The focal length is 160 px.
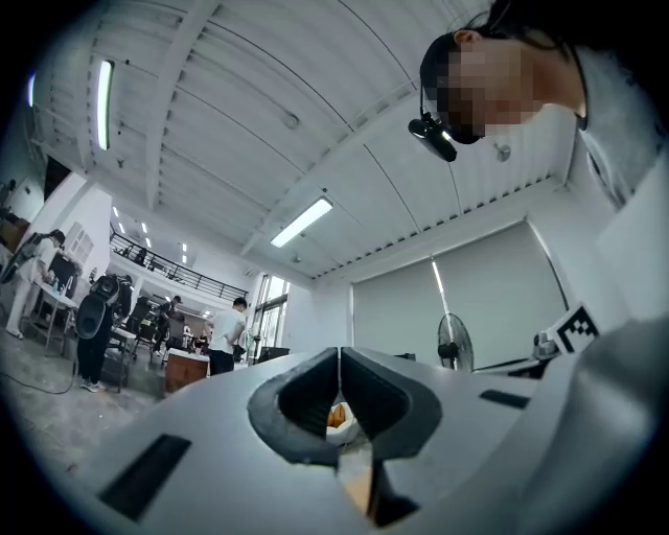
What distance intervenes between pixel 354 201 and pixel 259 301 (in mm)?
5440

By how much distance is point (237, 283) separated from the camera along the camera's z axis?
575.4 centimetres

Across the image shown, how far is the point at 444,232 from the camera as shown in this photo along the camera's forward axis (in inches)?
86.97

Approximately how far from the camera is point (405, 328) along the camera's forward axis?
2.411 m

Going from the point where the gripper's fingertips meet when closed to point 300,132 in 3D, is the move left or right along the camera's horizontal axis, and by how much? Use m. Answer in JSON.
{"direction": "left", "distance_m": 0.383}

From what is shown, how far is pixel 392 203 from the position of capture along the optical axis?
79.67 inches

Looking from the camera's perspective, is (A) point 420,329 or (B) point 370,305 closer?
(A) point 420,329

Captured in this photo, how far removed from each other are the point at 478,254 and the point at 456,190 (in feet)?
3.514

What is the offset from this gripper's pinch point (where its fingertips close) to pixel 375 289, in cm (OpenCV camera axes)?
(75.0, 37.5, 297.6)

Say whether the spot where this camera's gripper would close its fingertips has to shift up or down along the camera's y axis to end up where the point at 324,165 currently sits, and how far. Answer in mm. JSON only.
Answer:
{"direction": "up", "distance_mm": 1147}

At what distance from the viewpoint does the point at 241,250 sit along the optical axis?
273.6cm

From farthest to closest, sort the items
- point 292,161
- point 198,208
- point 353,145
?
point 198,208
point 292,161
point 353,145

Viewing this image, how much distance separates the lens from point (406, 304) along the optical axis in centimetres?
256.0

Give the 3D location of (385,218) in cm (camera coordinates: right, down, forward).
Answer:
(71.8, -75.9, 228.1)

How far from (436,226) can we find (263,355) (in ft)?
14.151

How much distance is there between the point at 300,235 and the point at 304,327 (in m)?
2.336

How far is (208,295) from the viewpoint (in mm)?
4896

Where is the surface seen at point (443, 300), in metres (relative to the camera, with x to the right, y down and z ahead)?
(1.645, 0.496, 2.160)

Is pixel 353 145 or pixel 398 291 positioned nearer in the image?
pixel 353 145

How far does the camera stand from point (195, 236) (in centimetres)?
223.5

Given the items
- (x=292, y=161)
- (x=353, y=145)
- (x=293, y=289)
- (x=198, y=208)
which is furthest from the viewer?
(x=293, y=289)

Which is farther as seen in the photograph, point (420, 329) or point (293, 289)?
point (293, 289)

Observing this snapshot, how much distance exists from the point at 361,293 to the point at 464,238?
2190mm

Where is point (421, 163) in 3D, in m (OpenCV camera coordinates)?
(0.963, -1.213, 1.487)

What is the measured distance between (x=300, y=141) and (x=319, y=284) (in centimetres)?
312.4

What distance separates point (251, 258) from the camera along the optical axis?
2976mm

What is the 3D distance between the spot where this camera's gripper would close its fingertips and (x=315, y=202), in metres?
1.781
